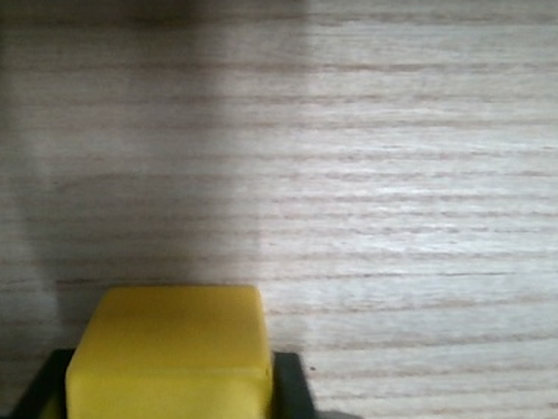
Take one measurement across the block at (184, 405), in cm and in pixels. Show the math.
True size ≈ 4.8 cm
Opposite edges: (66, 405), (270, 405)
Apparent size = 270 − 66 = 204 px
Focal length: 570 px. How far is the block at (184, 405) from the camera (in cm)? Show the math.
Depth = focal length × true size ÷ apparent size = 570 × 4.8 ÷ 204 = 13.4 cm
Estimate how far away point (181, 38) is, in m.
0.159
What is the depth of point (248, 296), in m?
0.169
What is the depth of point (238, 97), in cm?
16.3
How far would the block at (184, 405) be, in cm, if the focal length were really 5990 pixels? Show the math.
Depth = focal length × true size ÷ apparent size = 5990 × 4.8 ÷ 204 = 140.9 cm
